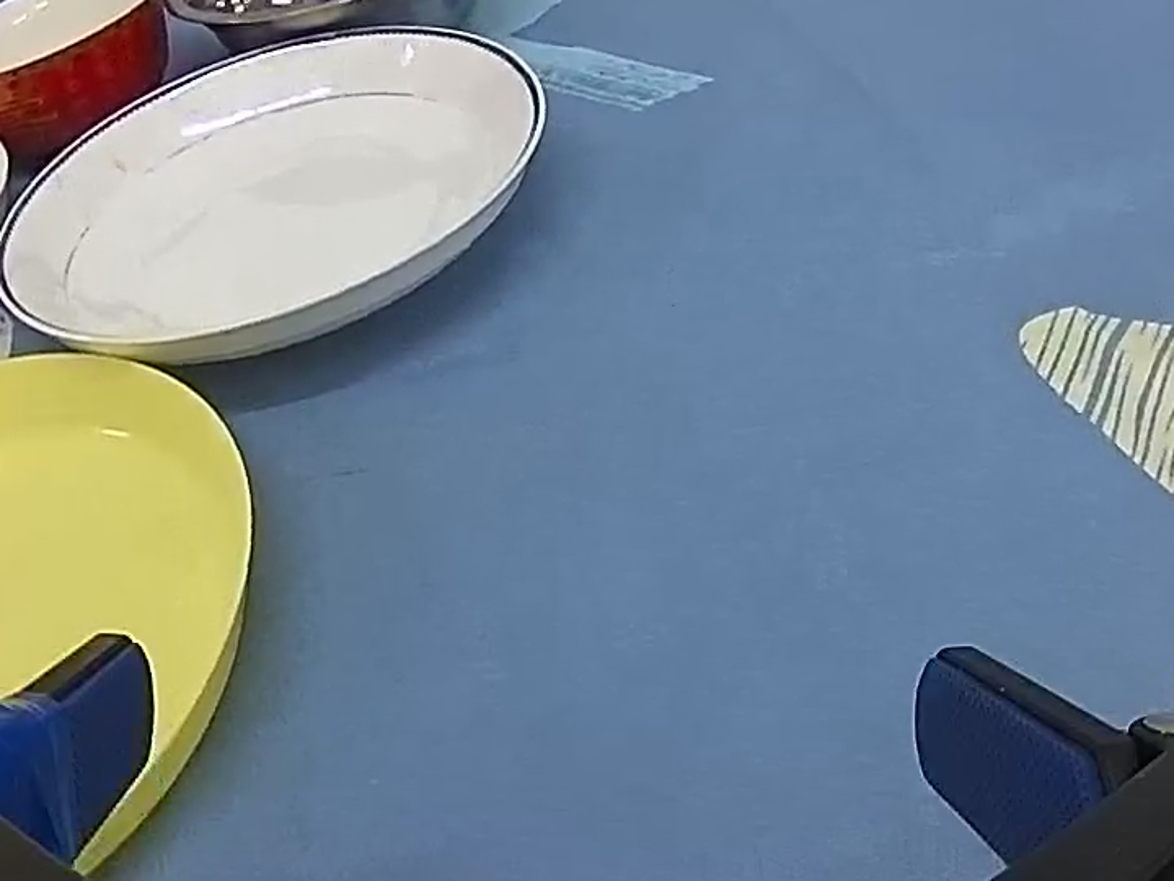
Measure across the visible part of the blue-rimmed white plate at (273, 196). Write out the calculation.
Real size: about 17.1 cm
Opposite edges: (9, 304), (543, 90)
Size in pixels = sqrt((543 - 9)^2 + (304 - 90)^2) = 575 px
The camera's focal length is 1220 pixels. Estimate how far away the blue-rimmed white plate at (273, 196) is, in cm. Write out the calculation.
Depth = focal length * real size / size in pixels = 1220 * 17.1 / 575 = 36.3 cm
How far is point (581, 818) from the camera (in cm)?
20.5
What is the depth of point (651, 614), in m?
0.238
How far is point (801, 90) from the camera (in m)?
0.393
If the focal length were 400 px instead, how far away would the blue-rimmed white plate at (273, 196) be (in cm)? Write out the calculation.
Depth = focal length * real size / size in pixels = 400 * 17.1 / 575 = 11.9 cm
